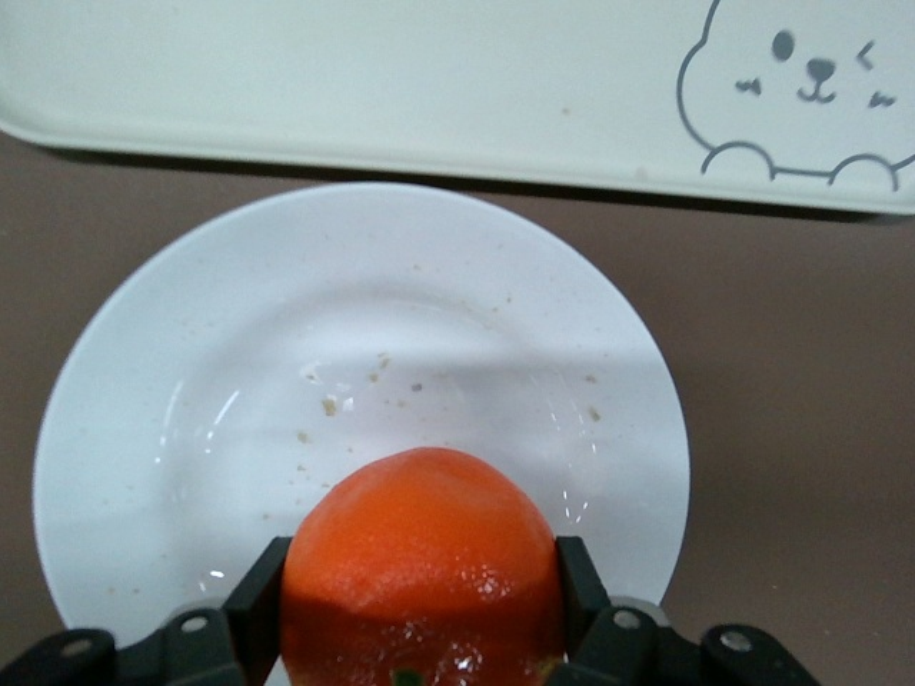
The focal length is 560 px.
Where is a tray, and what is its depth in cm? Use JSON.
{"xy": [722, 99], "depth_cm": 21.5}
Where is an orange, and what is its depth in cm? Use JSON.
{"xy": [421, 572], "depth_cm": 12.0}
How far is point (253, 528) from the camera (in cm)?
22.0
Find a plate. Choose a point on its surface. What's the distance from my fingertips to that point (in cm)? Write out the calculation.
Where the fingertips would meet: pixel (427, 558), depth ≈ 16.4 cm
Plate: pixel (335, 327), depth ≈ 20.9 cm
Ahead = object depth − fingertip depth = 20.9 − 16.4 = 4.5 cm
Right of the fingertips ≈ -3.7 cm
Down from the fingertips ≈ -7.0 cm
Straight-line distance = √(ahead² + right² + down²) = √(4.5² + (-3.7)² + (-7.0)²) = 9.1 cm
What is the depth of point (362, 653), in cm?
11.6
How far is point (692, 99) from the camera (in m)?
0.21
